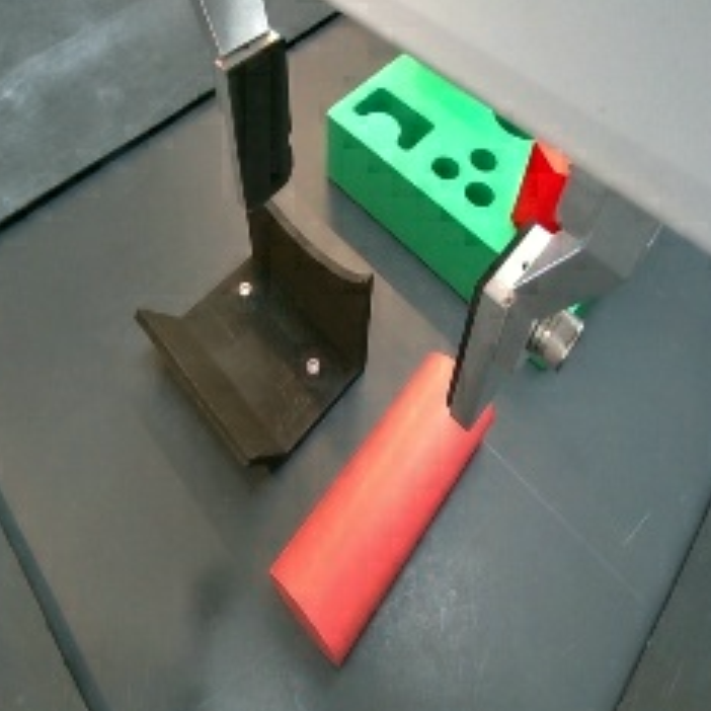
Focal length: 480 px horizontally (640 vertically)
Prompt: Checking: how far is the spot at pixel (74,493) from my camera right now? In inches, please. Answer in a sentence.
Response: Relative to the camera, the spot at pixel (74,493) sits at a depth of 11.6in.

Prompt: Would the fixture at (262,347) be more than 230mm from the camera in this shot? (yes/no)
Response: yes

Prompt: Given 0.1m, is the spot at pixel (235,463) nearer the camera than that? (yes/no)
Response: no

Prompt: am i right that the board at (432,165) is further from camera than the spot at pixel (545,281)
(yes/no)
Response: yes

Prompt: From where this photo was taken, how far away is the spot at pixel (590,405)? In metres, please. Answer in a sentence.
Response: The distance between the lens and the spot at pixel (590,405) is 0.341m.

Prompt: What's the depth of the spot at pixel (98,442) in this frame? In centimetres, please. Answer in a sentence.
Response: The camera sees the spot at pixel (98,442) at a depth of 31.1cm.

